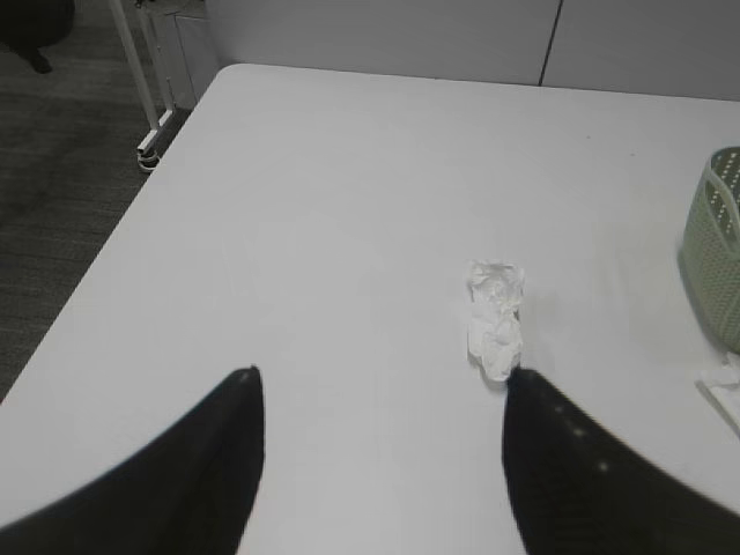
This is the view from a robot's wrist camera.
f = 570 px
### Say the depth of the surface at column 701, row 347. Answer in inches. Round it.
~17 inches

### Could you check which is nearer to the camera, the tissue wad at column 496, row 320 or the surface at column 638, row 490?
The surface at column 638, row 490

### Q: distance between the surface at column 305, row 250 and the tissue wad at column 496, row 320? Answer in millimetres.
~174 millimetres

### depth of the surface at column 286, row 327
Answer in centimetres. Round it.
~43 centimetres

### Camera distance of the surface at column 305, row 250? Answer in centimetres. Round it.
~49 centimetres

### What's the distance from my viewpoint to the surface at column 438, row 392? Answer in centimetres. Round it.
~40 centimetres

